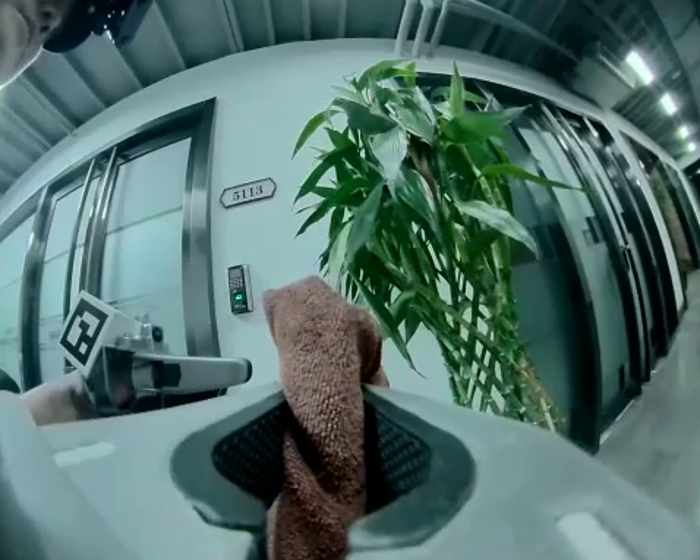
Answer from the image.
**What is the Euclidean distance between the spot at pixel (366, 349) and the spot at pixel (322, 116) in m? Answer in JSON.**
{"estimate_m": 0.661}

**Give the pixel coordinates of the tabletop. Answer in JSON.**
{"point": null}

